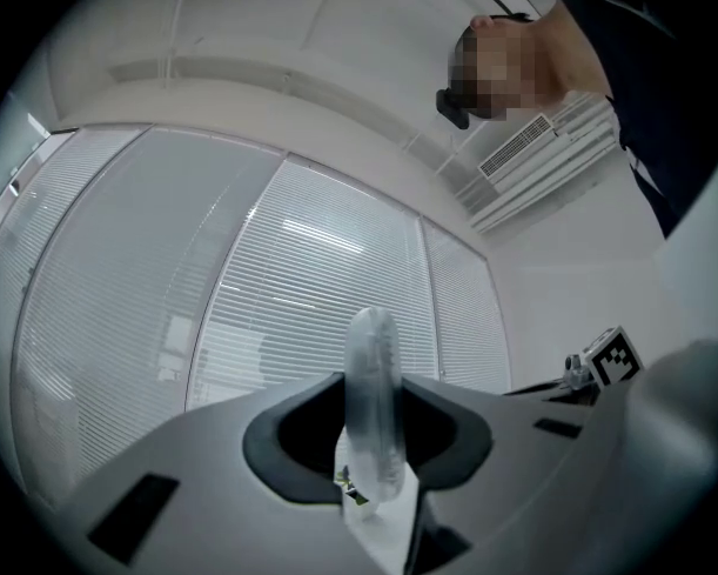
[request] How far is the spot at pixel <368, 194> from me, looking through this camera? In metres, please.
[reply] 1.106 m
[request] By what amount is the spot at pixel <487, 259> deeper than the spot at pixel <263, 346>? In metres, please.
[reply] 1.166 m
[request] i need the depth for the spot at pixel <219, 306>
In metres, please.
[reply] 0.496 m
